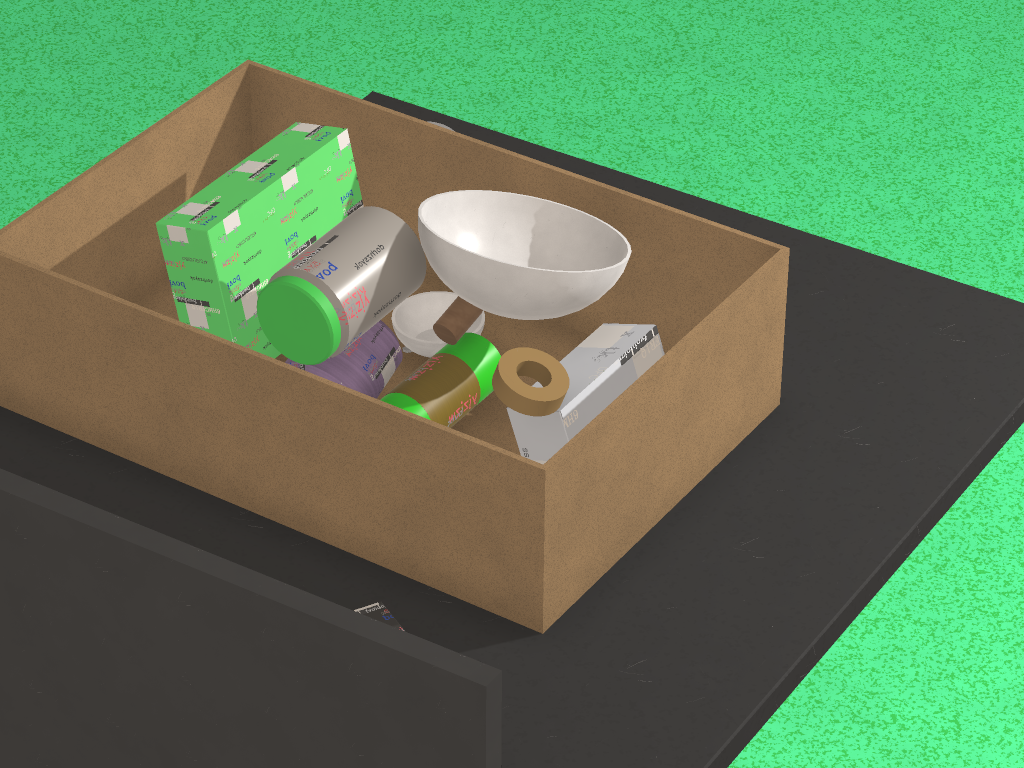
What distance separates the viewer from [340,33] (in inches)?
202.33

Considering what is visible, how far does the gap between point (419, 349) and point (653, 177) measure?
5.396 feet

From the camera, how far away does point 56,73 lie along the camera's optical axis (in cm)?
503.7

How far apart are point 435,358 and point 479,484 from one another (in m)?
0.293

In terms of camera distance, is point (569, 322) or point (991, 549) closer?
point (569, 322)

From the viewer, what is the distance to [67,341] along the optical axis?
3085 mm

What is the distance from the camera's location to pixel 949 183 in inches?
189.33

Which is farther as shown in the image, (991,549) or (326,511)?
(991,549)

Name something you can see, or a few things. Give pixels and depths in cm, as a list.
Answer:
- box [256, 228]: 317.3 cm
- jar [341, 285]: 301.1 cm

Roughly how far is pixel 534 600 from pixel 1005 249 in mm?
1913

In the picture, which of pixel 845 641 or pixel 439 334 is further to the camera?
pixel 845 641

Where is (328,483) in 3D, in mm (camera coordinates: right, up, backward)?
(-157, -85, -2982)

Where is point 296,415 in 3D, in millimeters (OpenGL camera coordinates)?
(-183, -27, -2962)

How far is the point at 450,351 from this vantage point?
315.1 cm

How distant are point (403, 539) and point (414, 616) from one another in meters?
0.069

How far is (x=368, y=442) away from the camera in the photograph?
2927mm

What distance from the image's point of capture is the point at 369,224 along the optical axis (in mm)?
3070

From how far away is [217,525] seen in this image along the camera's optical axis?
3.040 m
